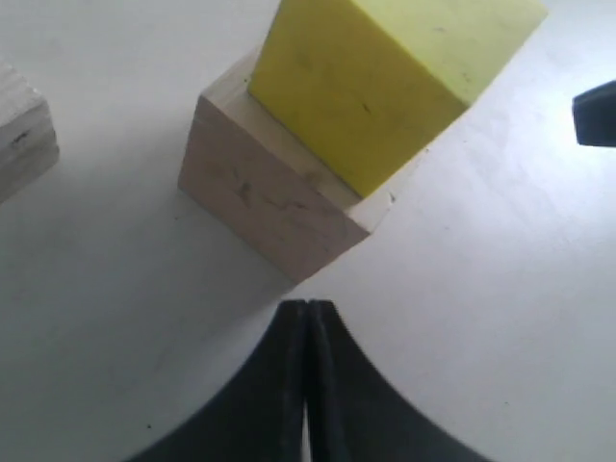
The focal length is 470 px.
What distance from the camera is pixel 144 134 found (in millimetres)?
240

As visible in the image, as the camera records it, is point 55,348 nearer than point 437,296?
Yes

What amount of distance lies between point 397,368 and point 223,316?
0.298ft

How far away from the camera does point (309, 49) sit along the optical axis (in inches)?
5.41

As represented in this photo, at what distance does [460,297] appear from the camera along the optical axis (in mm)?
267

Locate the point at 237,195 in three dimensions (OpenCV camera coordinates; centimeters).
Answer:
(-3.0, -0.6, 20.5)

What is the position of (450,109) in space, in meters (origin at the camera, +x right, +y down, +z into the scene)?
(0.038, -0.026, 0.125)

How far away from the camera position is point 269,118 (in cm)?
17.3

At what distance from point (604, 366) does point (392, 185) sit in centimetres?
20.6

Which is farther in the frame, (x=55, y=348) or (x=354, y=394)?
(x=55, y=348)

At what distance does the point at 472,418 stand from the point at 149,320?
0.166m

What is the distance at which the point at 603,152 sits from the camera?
0.358 metres

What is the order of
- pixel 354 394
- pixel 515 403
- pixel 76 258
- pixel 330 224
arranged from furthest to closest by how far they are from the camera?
1. pixel 515 403
2. pixel 76 258
3. pixel 330 224
4. pixel 354 394

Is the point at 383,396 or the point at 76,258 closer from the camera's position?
the point at 383,396

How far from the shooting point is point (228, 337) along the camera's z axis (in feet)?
0.708

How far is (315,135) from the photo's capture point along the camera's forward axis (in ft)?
0.538

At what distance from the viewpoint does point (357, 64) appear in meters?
0.131

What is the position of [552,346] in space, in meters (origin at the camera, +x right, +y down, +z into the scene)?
(0.143, 0.079, 0.276)

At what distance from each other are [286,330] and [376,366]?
152mm

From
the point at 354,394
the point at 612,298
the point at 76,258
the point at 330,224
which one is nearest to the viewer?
the point at 354,394

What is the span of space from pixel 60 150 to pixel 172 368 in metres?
0.113

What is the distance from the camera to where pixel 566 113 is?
36.0 centimetres

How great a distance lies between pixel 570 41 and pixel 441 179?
0.683ft
